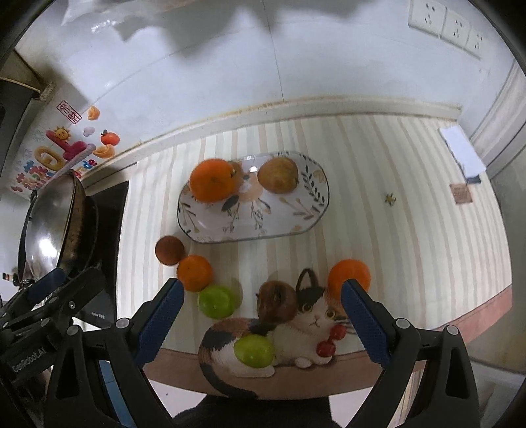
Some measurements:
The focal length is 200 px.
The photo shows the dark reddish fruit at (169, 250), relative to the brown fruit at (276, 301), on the left.
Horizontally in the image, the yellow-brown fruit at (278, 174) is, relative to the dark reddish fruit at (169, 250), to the right.
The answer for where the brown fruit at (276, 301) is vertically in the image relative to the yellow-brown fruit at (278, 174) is down.
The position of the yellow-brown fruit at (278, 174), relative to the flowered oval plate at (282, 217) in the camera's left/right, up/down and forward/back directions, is 1.0 cm left, 6.6 cm up and 3.4 cm back.
